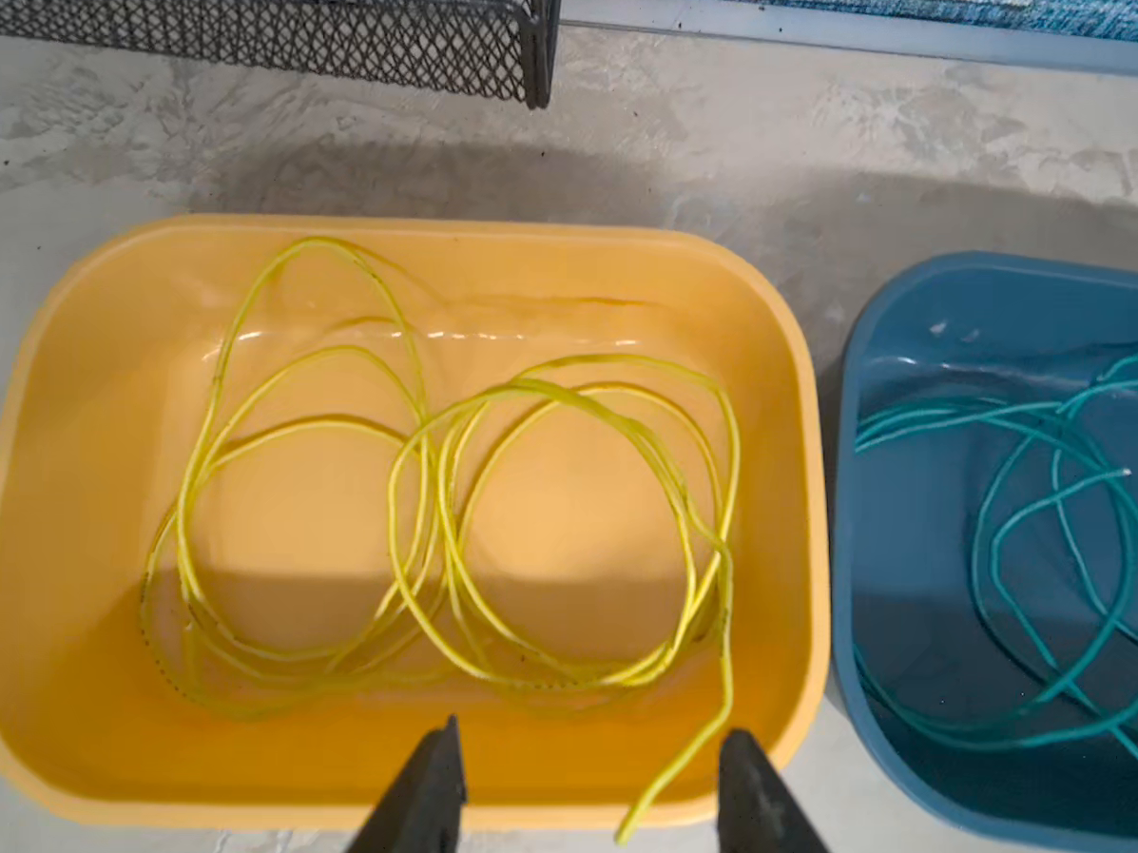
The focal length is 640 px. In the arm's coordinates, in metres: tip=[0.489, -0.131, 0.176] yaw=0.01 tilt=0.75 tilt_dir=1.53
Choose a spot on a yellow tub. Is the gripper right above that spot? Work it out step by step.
Yellow tub: pixel (110, 749)
Spot straight below the gripper: (567, 671)
Gap right in the picture ≈ -0.133 m
Gap up in the picture ≈ -0.015 m
Picture right, in the arm's axes = (cos(yaw), sin(yaw)) = (cos(0.01), sin(0.01)) = (1.000, 0.010)
Picture up, in the arm's axes = (-sin(yaw), cos(yaw)) = (-0.010, 1.000)
Move = gap right · picture right + gap up · picture up = -0.133 · (1.000, 0.010) + (-0.015) · (-0.010, 1.000) = (-0.133, -0.016) m
New position = tip + move = (0.489, -0.131) + (-0.133, -0.016) = (0.356, -0.147) m
Length of the move = √((-0.133)² + (-0.016)²) = 0.134 m
Lined up (within 0.02 m)? 0.134 ≥ 0.02, so no
